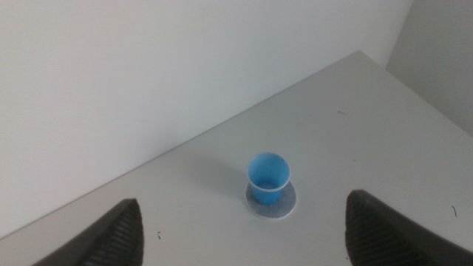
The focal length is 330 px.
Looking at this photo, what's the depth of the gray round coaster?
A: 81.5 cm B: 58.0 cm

B

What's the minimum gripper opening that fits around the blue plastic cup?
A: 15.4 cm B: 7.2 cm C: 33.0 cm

B

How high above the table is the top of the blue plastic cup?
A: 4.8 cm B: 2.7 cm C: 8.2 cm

C

